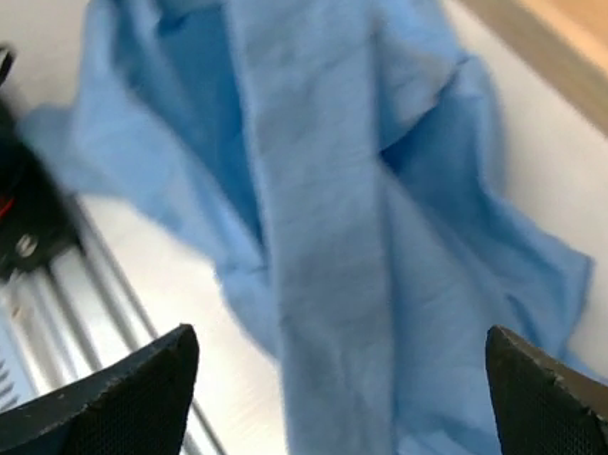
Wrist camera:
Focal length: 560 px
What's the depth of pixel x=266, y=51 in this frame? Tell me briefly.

Approximately 17.3 cm.

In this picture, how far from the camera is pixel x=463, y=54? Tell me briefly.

Estimated at 41.3 cm.

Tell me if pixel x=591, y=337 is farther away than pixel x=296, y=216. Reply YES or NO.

YES

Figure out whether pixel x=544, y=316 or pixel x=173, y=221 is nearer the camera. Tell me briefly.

Pixel x=544, y=316, it seems.

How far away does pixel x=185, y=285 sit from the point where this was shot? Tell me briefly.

41.5 cm, roughly.

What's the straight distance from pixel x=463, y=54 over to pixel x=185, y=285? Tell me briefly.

About 26.7 cm.

